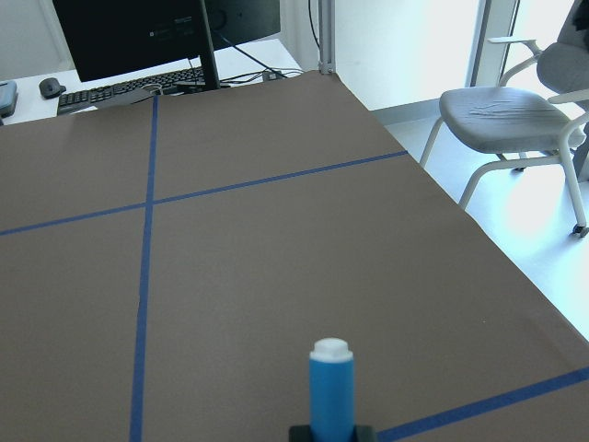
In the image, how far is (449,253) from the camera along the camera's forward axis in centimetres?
49.5

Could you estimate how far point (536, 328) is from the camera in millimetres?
407

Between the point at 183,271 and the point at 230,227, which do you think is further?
the point at 230,227

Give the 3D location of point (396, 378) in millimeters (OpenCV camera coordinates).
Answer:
(90, 142, 377)

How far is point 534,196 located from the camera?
201.2cm

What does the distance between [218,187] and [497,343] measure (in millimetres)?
423

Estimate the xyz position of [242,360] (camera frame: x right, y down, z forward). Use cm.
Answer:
(-5.0, 13.4, 40.3)

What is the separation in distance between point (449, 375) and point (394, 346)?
53mm

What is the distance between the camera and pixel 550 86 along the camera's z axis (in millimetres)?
1691

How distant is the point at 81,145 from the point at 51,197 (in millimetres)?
170

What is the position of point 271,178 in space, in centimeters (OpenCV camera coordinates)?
(-3.5, -6.3, 65.1)

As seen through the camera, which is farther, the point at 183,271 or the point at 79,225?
the point at 79,225

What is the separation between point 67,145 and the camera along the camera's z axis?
786 mm

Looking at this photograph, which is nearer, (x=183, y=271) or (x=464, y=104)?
(x=183, y=271)

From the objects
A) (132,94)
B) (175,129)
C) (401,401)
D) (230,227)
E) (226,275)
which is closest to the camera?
(401,401)

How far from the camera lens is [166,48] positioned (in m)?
1.011

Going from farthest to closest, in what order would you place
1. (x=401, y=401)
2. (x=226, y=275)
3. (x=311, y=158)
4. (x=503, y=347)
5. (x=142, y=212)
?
(x=311, y=158) → (x=142, y=212) → (x=226, y=275) → (x=503, y=347) → (x=401, y=401)

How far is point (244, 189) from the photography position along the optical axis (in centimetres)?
63.1

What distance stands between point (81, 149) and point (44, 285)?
13.81 inches

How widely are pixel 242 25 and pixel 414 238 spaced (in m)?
0.828

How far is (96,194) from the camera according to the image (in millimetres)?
648

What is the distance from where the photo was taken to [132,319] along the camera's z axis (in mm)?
451

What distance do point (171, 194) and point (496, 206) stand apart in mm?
1752
